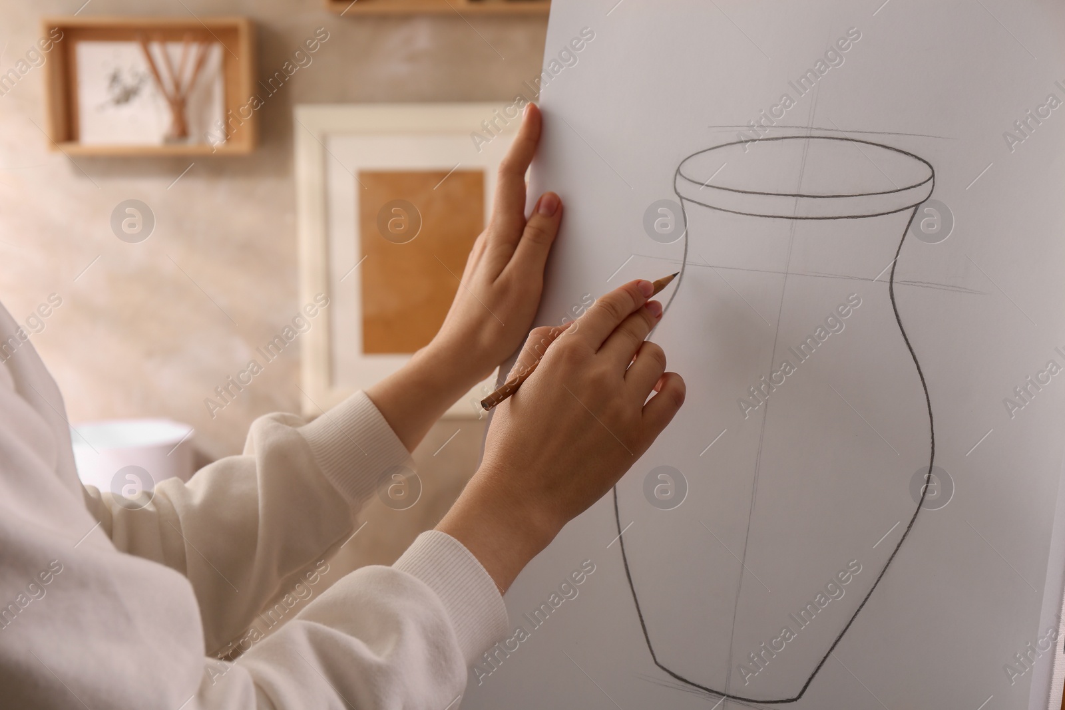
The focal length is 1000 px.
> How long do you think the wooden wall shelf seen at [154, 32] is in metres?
0.3 meters
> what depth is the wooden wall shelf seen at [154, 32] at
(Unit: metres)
1.3 meters
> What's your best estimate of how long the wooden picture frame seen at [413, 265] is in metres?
0.4 meters
